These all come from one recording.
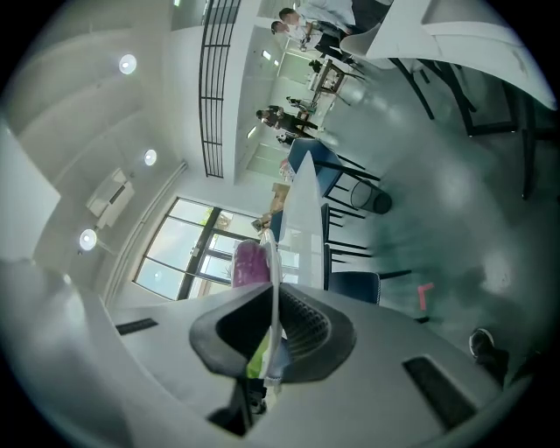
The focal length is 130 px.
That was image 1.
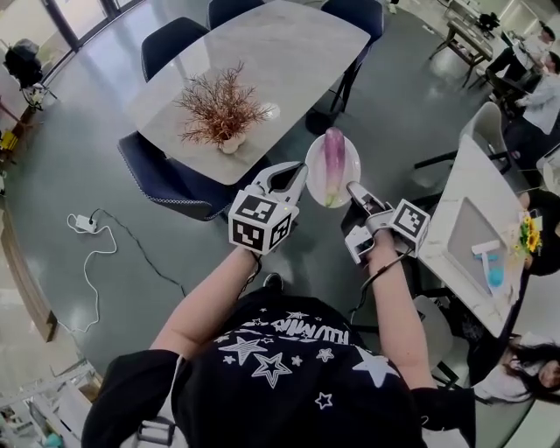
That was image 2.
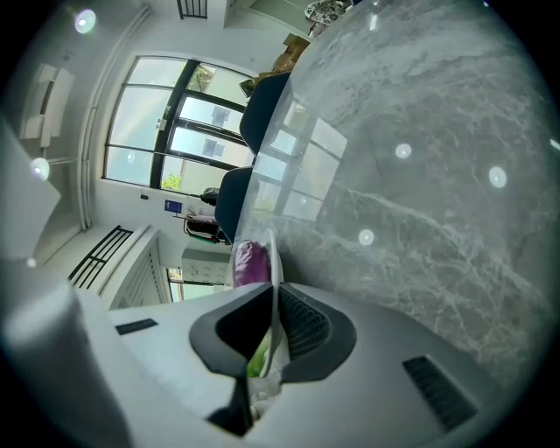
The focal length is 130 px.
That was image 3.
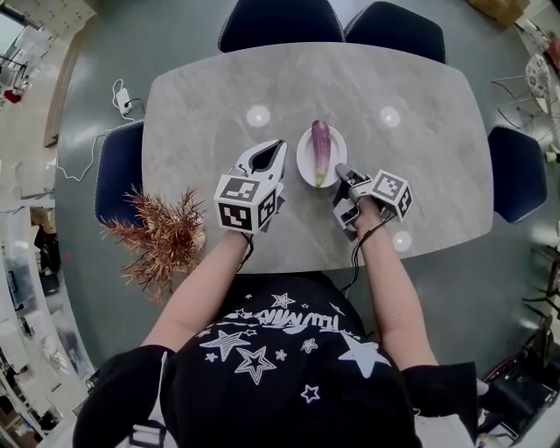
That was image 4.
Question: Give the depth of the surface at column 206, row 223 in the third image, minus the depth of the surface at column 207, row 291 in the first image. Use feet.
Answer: -1.8

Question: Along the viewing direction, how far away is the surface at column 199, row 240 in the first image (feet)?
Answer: 13.2

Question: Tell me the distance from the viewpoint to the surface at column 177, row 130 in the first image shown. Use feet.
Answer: 11.4

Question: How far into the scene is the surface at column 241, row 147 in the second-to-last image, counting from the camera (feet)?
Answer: 10.3

